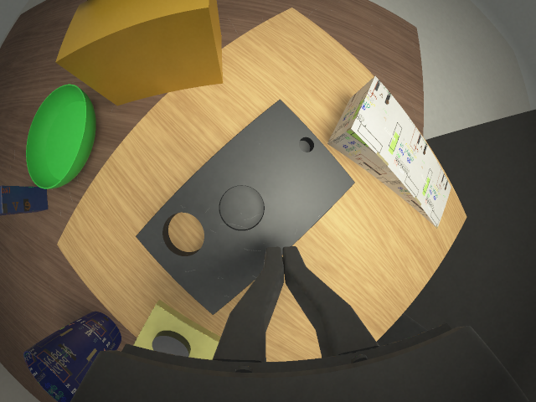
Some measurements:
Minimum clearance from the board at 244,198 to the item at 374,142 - 0.9 centimeters
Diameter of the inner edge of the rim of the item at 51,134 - 10.5 centimeters
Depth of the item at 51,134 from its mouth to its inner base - 2.6 centimeters
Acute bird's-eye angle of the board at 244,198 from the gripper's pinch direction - 42 degrees
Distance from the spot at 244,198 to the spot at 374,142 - 11.1 centimeters
